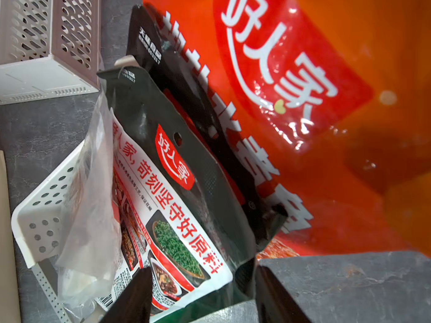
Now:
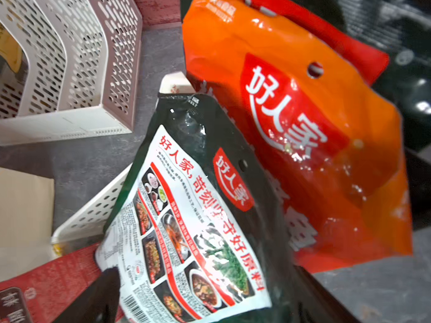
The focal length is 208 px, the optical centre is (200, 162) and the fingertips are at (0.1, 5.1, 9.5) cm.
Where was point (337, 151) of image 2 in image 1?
[351, 110]
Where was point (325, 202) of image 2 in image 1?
[326, 181]
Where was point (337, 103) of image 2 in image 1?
[361, 29]
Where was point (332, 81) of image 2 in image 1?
out of view
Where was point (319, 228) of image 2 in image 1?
[315, 212]
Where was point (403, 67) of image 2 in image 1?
out of view
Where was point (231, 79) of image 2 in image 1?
[201, 5]
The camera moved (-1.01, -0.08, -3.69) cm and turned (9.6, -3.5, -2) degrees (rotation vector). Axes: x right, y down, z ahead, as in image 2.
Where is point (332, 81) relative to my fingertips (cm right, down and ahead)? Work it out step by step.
Same point in image 1: out of view, so can't triangulate
Estimated depth ≈ 10.6 cm
Right of the camera ≈ 6.7 cm
Down from the camera ≈ -3.8 cm
From the fingertips = (right, down, depth) - fingertips = (6.7, -3.8, 10.6) - (0.1, 5.1, 9.5) = (6.6, -8.9, 1.1) cm
Would the fingertips close on that exact spot? no
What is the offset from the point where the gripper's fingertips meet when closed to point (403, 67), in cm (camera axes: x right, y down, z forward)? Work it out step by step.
Same point in image 1: out of view, so can't triangulate
Estimated depth ≈ 11.8 cm
Right of the camera ≈ 11.5 cm
Down from the camera ≈ -5.0 cm
From the fingertips = (right, down, depth) - fingertips = (11.5, -5.0, 11.8) - (0.1, 5.1, 9.5) = (11.4, -10.1, 2.3) cm
Would the fingertips close on that exact spot? no
